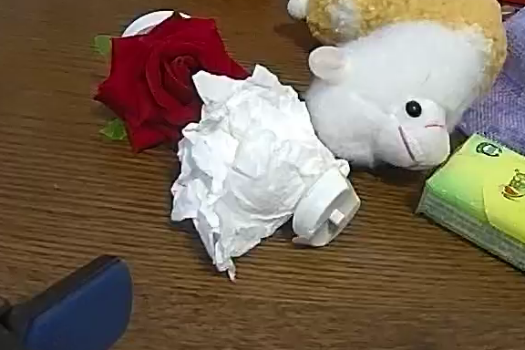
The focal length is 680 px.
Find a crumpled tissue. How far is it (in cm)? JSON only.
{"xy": [249, 159], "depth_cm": 22.6}
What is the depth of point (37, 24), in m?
0.33
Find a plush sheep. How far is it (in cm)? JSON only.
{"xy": [399, 66], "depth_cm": 27.0}
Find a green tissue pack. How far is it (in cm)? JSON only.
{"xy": [512, 204], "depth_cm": 24.9}
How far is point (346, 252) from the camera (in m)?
0.24
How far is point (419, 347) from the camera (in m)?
0.21
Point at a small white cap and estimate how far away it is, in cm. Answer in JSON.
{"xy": [326, 204], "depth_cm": 22.6}
